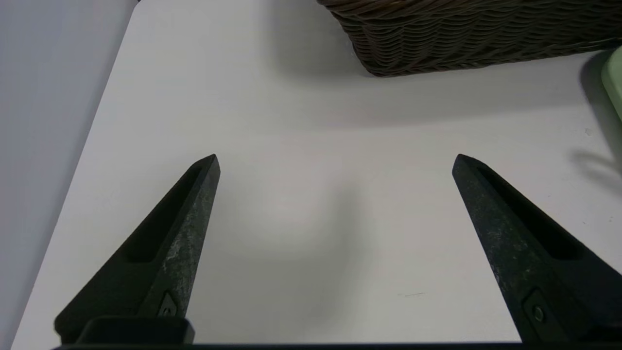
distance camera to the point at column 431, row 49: 225mm
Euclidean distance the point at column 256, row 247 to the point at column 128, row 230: 107mm
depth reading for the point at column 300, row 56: 290mm
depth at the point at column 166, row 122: 282mm
